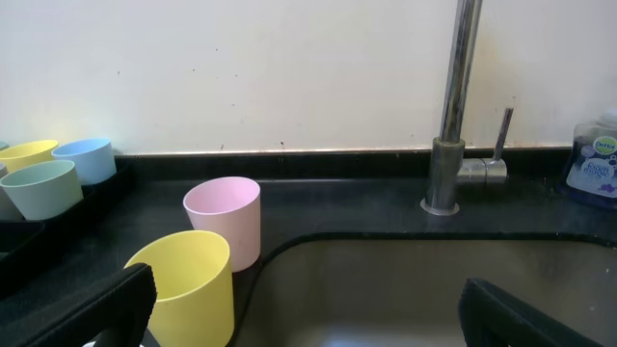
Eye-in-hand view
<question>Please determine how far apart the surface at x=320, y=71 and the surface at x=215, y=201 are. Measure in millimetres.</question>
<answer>243 millimetres</answer>
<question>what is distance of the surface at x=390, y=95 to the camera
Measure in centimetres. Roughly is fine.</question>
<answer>46 centimetres</answer>
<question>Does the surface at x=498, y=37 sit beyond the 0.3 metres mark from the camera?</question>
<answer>Yes</answer>
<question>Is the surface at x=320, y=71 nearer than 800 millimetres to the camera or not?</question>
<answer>Yes</answer>
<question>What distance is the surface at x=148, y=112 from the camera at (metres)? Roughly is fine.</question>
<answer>0.50 metres</answer>
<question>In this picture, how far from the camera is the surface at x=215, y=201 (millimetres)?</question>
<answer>344 millimetres</answer>
